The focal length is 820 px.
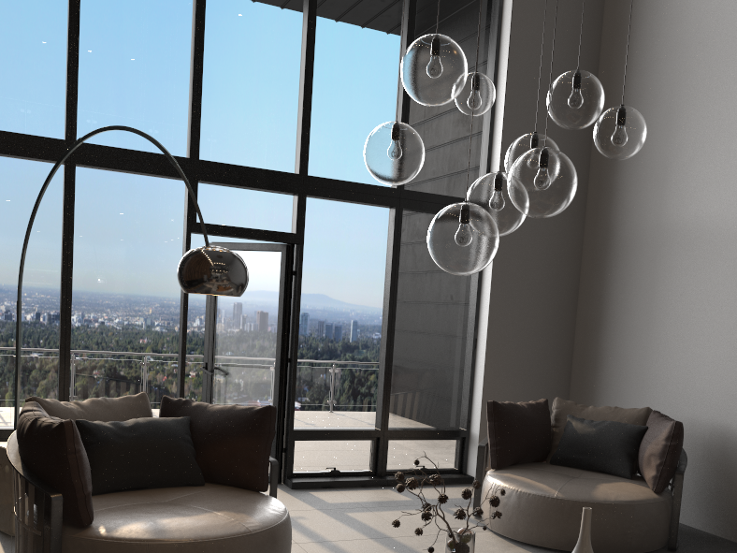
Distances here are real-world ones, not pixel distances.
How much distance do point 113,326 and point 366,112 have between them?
2.68 m

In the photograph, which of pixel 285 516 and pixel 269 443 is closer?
pixel 285 516

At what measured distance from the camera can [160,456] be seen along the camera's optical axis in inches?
176

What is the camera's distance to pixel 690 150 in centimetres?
649

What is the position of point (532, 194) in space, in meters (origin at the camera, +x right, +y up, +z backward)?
(0.55, 0.27, -2.77)

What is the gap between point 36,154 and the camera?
598cm

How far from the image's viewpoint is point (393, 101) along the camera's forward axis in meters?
7.17

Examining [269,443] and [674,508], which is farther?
[674,508]

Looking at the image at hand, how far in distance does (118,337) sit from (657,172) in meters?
4.48

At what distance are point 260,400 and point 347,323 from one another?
975 mm

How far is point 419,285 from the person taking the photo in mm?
7244

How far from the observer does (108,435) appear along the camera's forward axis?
4378 millimetres

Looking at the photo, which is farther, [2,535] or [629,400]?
[629,400]

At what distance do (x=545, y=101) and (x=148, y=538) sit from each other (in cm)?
534

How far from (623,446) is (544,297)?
203cm

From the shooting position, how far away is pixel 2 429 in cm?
583

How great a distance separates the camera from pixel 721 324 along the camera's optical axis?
235 inches

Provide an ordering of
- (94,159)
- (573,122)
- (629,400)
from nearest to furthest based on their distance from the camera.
(573,122) < (94,159) < (629,400)

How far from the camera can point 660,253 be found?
262 inches

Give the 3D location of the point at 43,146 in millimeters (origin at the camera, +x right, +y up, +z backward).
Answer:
(-2248, 878, -6002)

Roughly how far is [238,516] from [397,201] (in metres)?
3.66

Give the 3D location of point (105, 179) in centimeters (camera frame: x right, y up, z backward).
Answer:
(-192, 69, -626)

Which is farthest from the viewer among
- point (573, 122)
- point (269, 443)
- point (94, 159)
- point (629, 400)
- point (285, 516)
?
point (629, 400)
